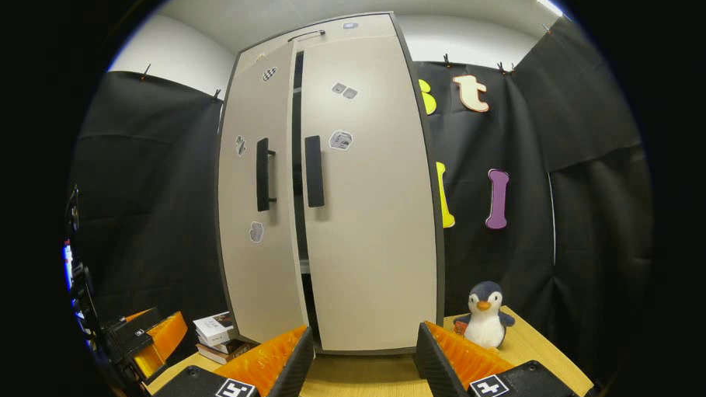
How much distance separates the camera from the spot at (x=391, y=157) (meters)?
I'd estimate 0.435 m.

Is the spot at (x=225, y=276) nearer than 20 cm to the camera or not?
No.

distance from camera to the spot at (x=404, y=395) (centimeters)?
Maybe 31.7 cm.

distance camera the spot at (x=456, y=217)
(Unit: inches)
The depth is 36.7 in.

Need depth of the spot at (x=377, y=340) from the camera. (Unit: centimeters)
About 38.4 cm from the camera.

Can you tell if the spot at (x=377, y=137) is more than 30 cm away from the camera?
Yes.

